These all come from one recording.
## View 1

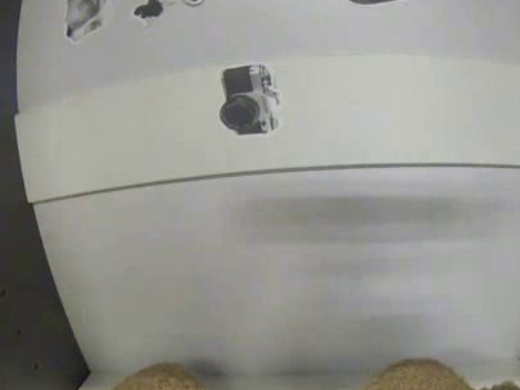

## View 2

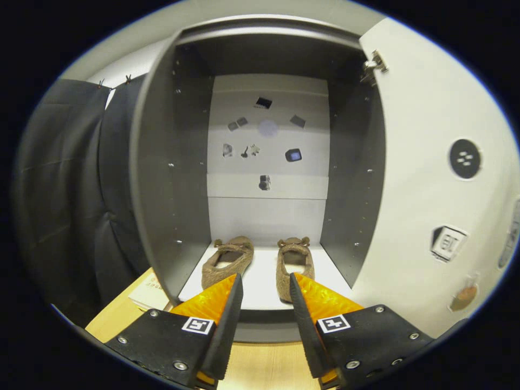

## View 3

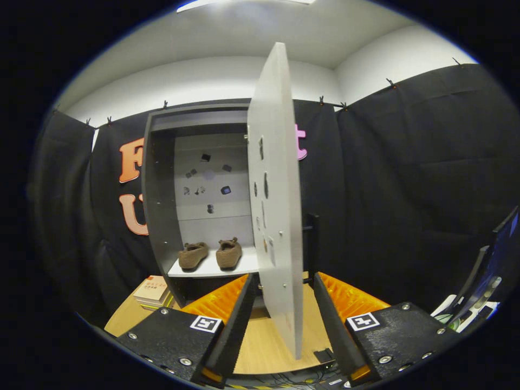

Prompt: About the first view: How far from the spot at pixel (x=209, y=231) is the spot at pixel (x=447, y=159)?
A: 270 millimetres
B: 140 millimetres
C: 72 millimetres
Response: B: 140 millimetres

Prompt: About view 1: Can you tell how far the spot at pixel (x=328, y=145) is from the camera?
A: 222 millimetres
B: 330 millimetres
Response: A: 222 millimetres

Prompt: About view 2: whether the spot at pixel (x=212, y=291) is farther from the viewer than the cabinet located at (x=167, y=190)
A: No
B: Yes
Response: A: No

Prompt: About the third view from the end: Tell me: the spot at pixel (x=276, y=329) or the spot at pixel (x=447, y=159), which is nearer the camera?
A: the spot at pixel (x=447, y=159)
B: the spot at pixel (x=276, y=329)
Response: A: the spot at pixel (x=447, y=159)

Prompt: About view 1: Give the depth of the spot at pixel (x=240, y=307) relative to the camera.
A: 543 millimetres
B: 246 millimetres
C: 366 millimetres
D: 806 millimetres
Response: B: 246 millimetres

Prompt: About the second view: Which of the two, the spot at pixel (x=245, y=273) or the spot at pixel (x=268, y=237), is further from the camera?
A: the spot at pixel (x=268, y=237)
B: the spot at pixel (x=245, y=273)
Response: A: the spot at pixel (x=268, y=237)

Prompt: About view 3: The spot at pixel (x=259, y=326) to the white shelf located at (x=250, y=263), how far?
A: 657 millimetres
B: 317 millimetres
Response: B: 317 millimetres

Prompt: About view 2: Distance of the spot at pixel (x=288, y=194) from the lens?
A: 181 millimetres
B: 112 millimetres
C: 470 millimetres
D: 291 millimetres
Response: C: 470 millimetres

